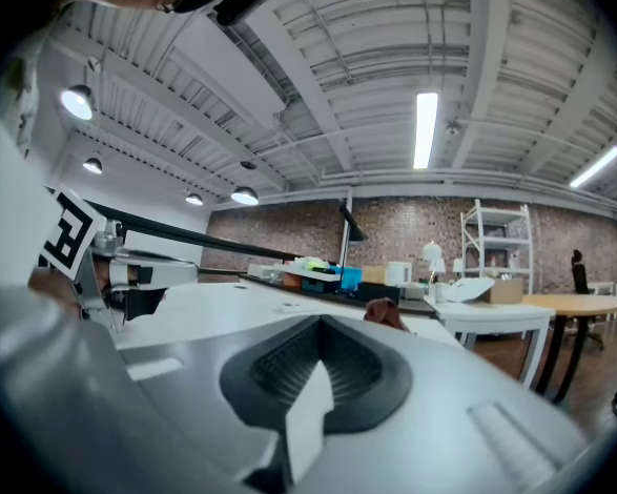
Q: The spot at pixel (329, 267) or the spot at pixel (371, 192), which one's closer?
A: Going with the spot at pixel (329, 267).
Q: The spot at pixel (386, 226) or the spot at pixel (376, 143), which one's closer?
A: Going with the spot at pixel (376, 143).
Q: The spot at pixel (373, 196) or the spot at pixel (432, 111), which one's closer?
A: Going with the spot at pixel (432, 111).
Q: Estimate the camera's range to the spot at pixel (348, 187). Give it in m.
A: Estimated at 3.03 m.
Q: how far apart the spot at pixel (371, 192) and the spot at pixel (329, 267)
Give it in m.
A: The distance is about 2.52 m.
